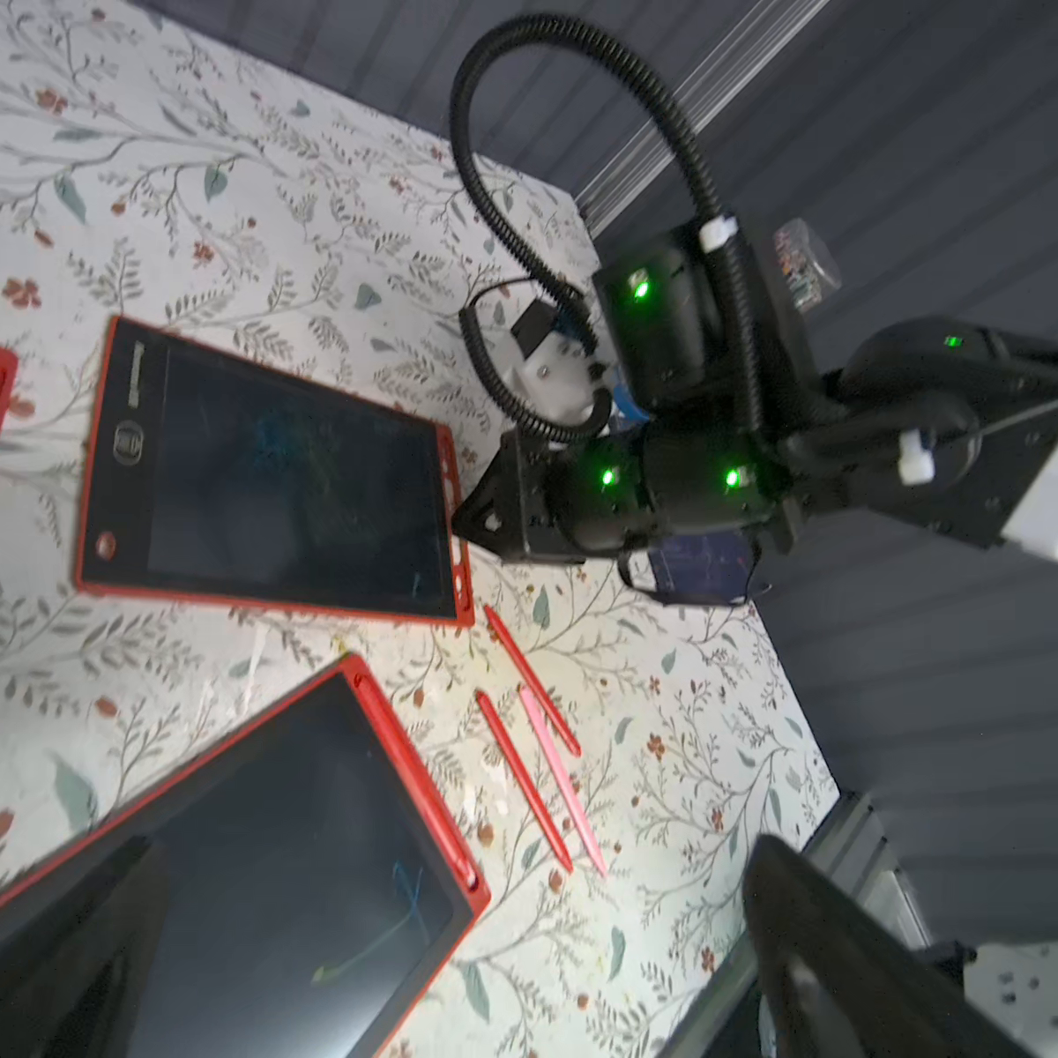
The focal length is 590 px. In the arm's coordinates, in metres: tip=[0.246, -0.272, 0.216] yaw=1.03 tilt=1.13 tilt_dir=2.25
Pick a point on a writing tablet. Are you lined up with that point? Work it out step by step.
Writing tablet: at (307, 916)
Where the gripper would land if it went straight down: (154, 895)
Gap right in the picture ≈ 0.065 m
Gap up in the picture ≈ -0.007 m
Picture right, in the arm's axes = (cos(yaw), sin(yaw)) = (cos(1.03), sin(1.03)) = (0.515, 0.857)
Picture up, in the arm's axes = (-sin(yaw), cos(yaw)) = (-0.857, 0.515)
Move = gap right × picture right + gap up × picture up = 0.065 × (0.515, 0.857) + (-0.007) × (-0.857, 0.515) = (0.039, 0.052) m
New position = tip + move = (0.246, -0.272) + (0.039, 0.052) = (0.285, -0.220) m
Distance to move = √(0.039² + 0.052²) = 0.065 m
Lined up (within 0.02 m)? 0.065 ≥ 0.02, so no
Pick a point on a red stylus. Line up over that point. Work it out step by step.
Red stylus: at (507, 747)
Where the gripper would land if it went straight down: (154, 895)
Gap right in the picture ≈ 0.183 m
Gap up in the picture ≈ 0.074 m
Picture right, in the arm's axes = (cos(yaw), sin(yaw)) = (cos(1.03), sin(1.03)) = (0.515, 0.857)
Picture up, in the arm's axes = (-sin(yaw), cos(yaw)) = (-0.857, 0.515)
Move = gap right × picture right + gap up × picture up = 0.183 × (0.515, 0.857) + 0.074 × (-0.857, 0.515) = (0.031, 0.195) m
New position = tip + move = (0.246, -0.272) + (0.031, 0.195) = (0.277, -0.077) m
Distance to move = √(0.031² + 0.195²) = 0.197 m
Lined up before moving (within 0.02 m)? 0.197 ≥ 0.02, so no
